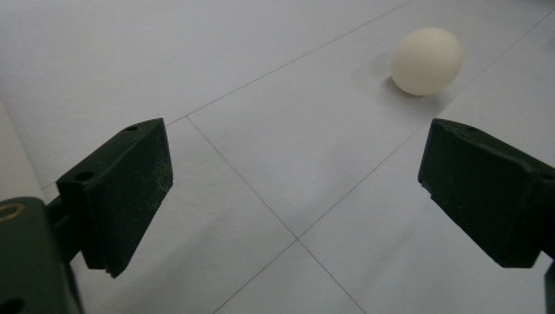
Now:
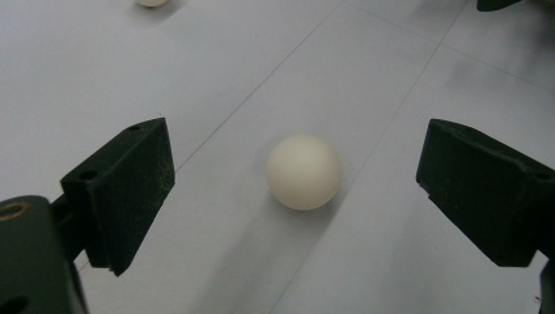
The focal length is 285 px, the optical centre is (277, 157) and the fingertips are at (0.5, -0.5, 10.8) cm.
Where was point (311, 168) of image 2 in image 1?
[439, 51]
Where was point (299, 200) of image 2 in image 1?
[419, 81]
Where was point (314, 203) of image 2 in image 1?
[432, 86]
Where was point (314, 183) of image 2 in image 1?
[440, 65]
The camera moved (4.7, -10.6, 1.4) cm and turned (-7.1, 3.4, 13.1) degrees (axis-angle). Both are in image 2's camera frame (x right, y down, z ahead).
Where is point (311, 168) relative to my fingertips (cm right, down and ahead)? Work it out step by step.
Same point in image 1: (439, 51)
Lens distortion: small
Corrected for the turn = (439, 51) rotated by (7.1, -3.4, -13.1) degrees = (394, -21)
Disparity in y = -21 - 168 = -189 px
Pixels from centre = -21 - 157 = -178 px
Depth = (focal length * move down - pixels from centre * move ahead) / disparity = (285 * (-10.6) - (-178) * 1.4) / (-189) = (-3021 - (-249.2)) / (-189) = -2771.8 / (-189) = 14.7 cm
Right of the camera = (x - centre x) * depth / focal length = (311 - 277) * 14.7 / 285 = 1.8 cm
Down from the camera = (y - centre y) * depth / focal length = (168 - 157) * 14.7 / 285 = 0.6 cm
From the fingertips = (right, down, depth) - fingertips = (1.8, 0.6, 14.7) - (0.5, -0.5, 10.8) = (1.3, 1.1, 3.9) cm
Would closing now pinch that exact spot? no
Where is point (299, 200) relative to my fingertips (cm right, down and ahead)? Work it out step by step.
Same point in image 1: (419, 81)
Lens distortion: small
Corrected for the turn = (419, 81) rotated by (7.1, -3.4, -13.1) degrees = (380, 15)
Disparity in y = 15 - 200 = -185 px
Pixels from centre = 15 - 157 = -142 px
Depth = (focal length * move down - pixels from centre * move ahead) / disparity = (285 * (-10.6) - (-142) * 1.4) / (-185) = (-3021 - (-198.8)) / (-185) = -2822.2 / (-185) = 15.3 cm
Right of the camera = (x - centre x) * depth / focal length = (299 - 277) * 15.3 / 285 = 1.2 cm
Down from the camera = (y - centre y) * depth / focal length = (200 - 157) * 15.3 / 285 = 2.3 cm
From the fingertips = (right, down, depth) - fingertips = (1.2, 2.3, 15.3) - (0.5, -0.5, 10.8) = (0.7, 2.8, 4.5) cm
Would closing now pinch that exact spot? no
